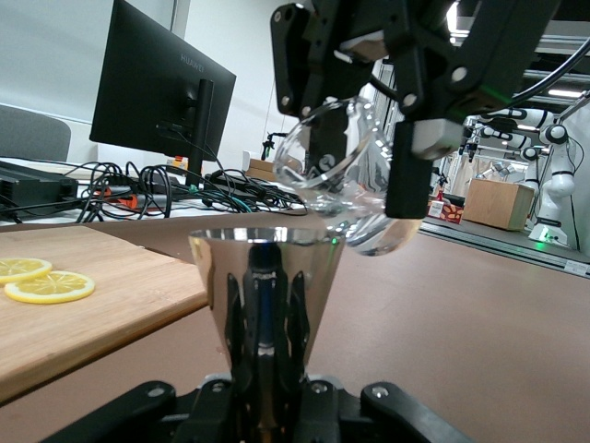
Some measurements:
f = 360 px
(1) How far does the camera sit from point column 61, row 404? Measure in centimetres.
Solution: 19.7 centimetres
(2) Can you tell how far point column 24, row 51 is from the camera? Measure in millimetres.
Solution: 2047 millimetres
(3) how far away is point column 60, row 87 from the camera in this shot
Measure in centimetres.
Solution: 224.8 centimetres
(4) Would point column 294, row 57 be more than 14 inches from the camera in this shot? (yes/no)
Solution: No
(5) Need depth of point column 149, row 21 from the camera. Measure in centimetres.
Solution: 86.4 centimetres
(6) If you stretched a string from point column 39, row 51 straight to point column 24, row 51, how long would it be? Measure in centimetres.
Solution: 7.8 centimetres
